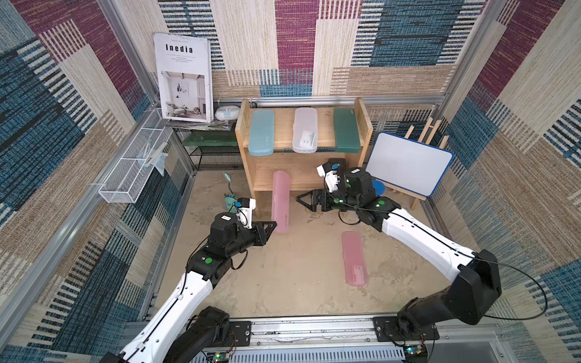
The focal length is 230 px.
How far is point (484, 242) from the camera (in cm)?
80.3
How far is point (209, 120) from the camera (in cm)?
85.0
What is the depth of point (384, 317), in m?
0.772
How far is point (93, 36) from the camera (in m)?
0.661
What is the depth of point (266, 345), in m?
0.733
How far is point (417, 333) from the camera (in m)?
0.691
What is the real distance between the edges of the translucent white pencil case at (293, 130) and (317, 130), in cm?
7.6
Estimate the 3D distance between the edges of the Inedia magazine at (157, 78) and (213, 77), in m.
0.184
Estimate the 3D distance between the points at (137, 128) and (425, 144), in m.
1.095
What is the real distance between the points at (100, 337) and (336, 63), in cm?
117.5
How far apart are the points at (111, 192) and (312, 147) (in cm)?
60.8
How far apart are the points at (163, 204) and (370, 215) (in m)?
0.877
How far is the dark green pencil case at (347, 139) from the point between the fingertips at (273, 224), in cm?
35.3
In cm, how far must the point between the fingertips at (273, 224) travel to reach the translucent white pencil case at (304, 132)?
30.8
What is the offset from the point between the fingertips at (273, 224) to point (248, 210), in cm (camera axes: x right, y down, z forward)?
-7.0, -5.0, -7.0
